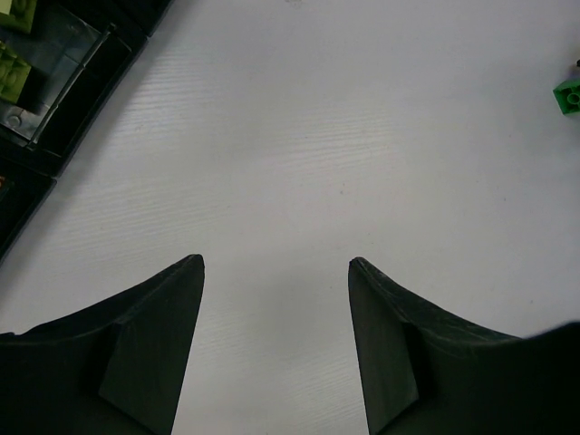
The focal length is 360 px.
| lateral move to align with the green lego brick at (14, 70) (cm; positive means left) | +18 |
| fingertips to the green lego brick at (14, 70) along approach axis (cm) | 15 |
